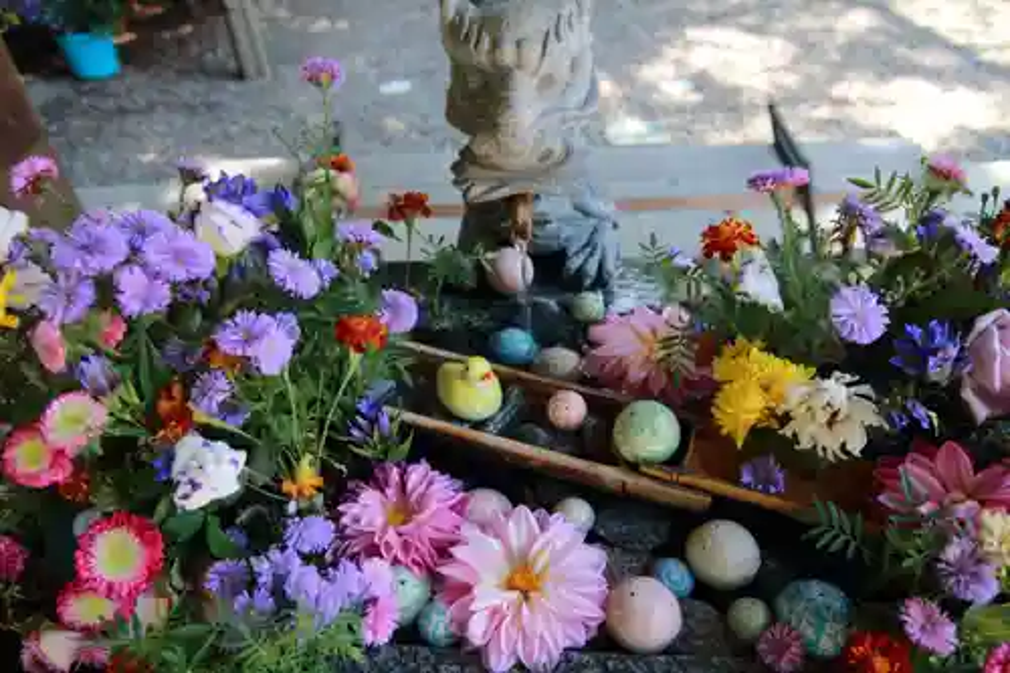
Question: The painted ball seen at <643, 615>: how wide?
a) 0.02 m
b) 0.04 m
c) 0.10 m
d) 0.06 m
Answer: d

Question: Could you estimate how far the green painted ball seen at <647, 433> is from the camera?
a) 2.72 m
b) 0.66 m
c) 1.34 m
Answer: c

Question: Not the length, the width: how wide is the green painted ball seen at <647, 433>?
a) 0.01 m
b) 0.03 m
c) 0.05 m
d) 0.11 m
Answer: c

Question: What gripper opening do I need for the blue painted ball seen at <817, 615>?
a) 0.10 m
b) 0.06 m
c) 0.15 m
Answer: b

